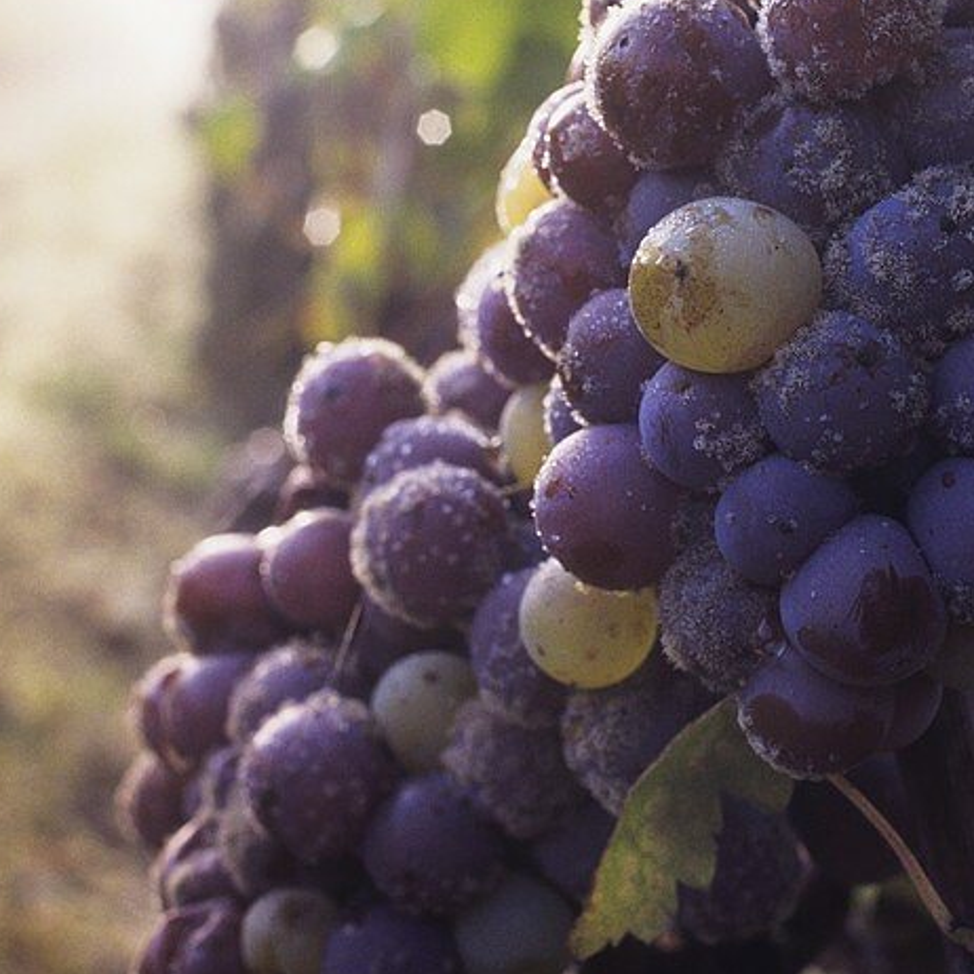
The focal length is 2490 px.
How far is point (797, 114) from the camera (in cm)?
21.1
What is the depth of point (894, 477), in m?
0.210
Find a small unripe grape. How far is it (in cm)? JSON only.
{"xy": [724, 285], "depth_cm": 20.3}
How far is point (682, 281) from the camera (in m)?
0.203
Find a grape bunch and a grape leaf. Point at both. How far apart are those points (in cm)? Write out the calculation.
Grape bunch: at (833, 256), depth ≈ 20.8 cm
Grape leaf: at (673, 829), depth ≈ 22.5 cm
Offset across the image ≈ 5.2 cm
Depth offset = 22.5 − 20.8 = 1.7 cm
Straight-line distance = √(offset across the image² + depth offset²) = √(5.2² + 1.7²) = 5.5 cm
